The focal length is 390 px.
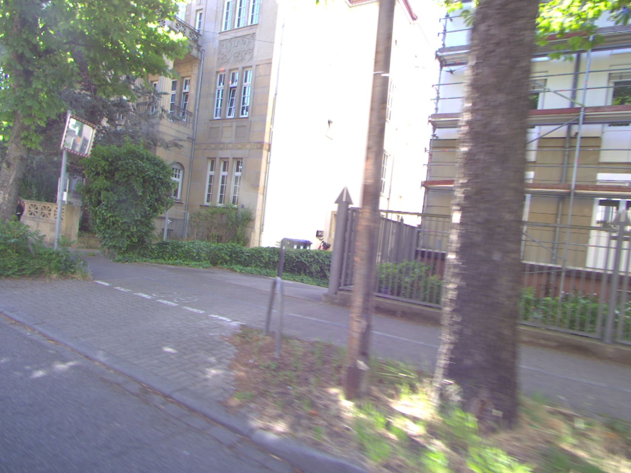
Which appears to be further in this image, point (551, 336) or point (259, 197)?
point (259, 197)

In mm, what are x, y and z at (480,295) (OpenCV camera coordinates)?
(1263, 432, 2899)

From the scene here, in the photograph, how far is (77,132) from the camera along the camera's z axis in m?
8.49

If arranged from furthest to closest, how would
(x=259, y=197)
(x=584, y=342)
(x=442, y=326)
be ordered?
(x=259, y=197) → (x=442, y=326) → (x=584, y=342)

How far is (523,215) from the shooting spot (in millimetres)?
2885

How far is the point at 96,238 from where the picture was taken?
14.5 meters

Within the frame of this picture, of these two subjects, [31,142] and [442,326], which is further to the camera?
[31,142]

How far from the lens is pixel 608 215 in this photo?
597 inches

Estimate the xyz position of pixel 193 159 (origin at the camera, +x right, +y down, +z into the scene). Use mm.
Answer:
(-5943, -3621, 19561)

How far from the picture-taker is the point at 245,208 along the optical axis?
57.7ft

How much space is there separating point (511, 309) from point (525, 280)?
27 centimetres

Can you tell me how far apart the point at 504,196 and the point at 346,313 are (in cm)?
489

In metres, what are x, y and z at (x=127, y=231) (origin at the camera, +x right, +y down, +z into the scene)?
(-5.53, -0.15, 11.80)

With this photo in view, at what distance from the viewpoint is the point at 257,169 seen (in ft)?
57.1

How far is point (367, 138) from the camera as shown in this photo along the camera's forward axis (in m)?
3.38

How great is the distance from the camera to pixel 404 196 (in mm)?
24239

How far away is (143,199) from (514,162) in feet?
36.2

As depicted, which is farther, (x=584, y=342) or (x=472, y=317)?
(x=584, y=342)

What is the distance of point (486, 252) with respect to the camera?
9.57ft

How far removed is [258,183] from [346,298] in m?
10.3

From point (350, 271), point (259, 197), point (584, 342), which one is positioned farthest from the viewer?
point (259, 197)

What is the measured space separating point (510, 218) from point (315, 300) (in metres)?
6.16

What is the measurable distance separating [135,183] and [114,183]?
70 cm
